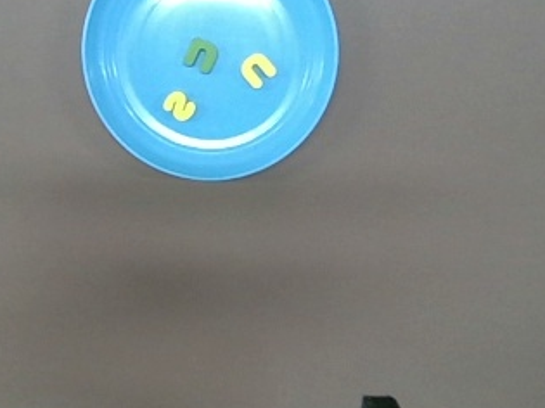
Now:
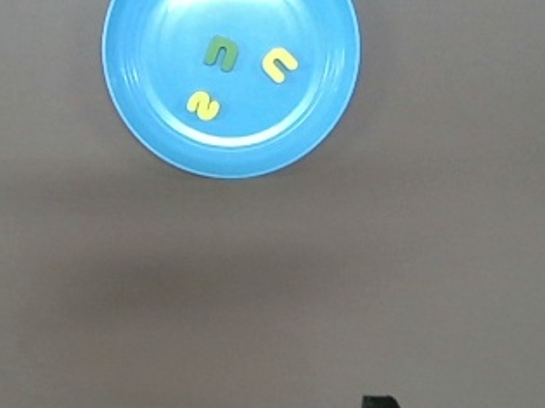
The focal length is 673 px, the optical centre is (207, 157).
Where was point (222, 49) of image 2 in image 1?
[202, 51]
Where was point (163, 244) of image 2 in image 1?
[132, 241]
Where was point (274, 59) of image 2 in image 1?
[252, 65]
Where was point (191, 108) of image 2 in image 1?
[167, 107]
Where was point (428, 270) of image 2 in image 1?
[395, 288]
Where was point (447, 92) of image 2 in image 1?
[425, 110]
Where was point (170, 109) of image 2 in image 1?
[147, 108]
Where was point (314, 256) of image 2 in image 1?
[281, 265]
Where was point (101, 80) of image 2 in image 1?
[81, 73]
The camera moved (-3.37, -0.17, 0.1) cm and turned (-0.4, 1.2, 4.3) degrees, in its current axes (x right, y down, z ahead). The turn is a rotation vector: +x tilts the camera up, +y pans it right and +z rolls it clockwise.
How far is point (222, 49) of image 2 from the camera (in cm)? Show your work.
Match in image 1: (202, 51)
Lens distortion: small
Corrected for the turn = (202, 51) rotated by (0.4, -1.2, -4.3) degrees = (180, 47)
Shift in x = 180 − 222 = -42 px
Pixels from centre = 180 − 207 = -27 px
Depth = (focal length × move right − pixels from centre × move ahead) ÷ shift = (673 × (-3.37) − (-27) × 0.1) ÷ (-42) = (-2268.01 − (-2.7)) ÷ (-42) = -2265.31 ÷ (-42) = 53.9 cm
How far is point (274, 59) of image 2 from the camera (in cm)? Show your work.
Match in image 1: (252, 65)
Lens distortion: small
Corrected for the turn = (252, 65) rotated by (0.4, -1.2, -4.3) degrees = (231, 58)
Shift in x = 231 − 274 = -43 px
Pixels from centre = 231 − 207 = 24 px
Depth = (focal length × move right − pixels from centre × move ahead) ÷ shift = (673 × (-3.37) − 24 × 0.1) ÷ (-43) = (-2268.01 − 2.4) ÷ (-43) = -2270.41 ÷ (-43) = 52.8 cm
